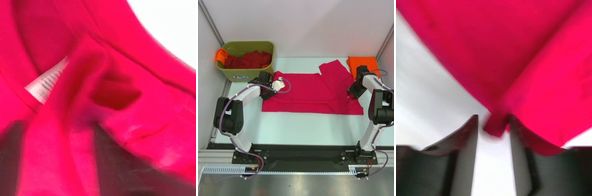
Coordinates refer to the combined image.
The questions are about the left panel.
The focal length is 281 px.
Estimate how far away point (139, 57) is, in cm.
16.8
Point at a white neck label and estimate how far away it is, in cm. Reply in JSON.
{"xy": [46, 82], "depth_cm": 17.7}
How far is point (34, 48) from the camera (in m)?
0.171
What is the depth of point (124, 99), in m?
0.176
